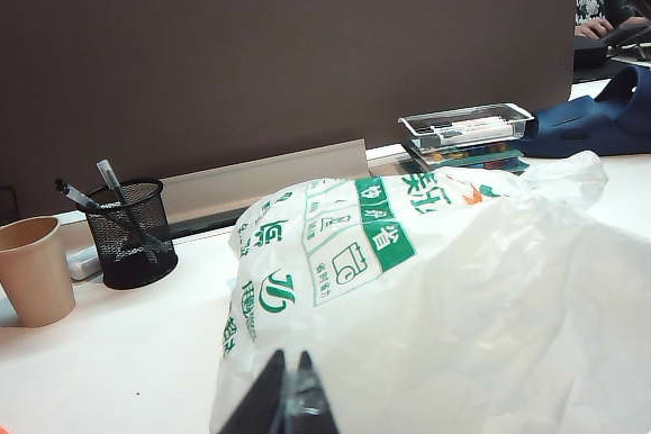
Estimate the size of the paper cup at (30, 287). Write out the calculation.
Real size ≈ 11.0 cm
Endpoints: (16, 221), (39, 326)
Apparent size = √((39 − 16)² + (326 − 221)²) = 107 px
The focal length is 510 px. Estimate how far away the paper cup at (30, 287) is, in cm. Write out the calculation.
Depth = focal length × real size ÷ apparent size = 510 × 11.0 ÷ 107 = 52.4 cm
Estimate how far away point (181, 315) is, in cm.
50.9
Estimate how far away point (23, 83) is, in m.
0.669
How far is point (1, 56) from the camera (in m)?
0.652
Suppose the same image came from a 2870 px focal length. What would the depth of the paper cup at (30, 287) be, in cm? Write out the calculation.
Depth = focal length × real size ÷ apparent size = 2870 × 11.0 ÷ 107 = 295.0 cm
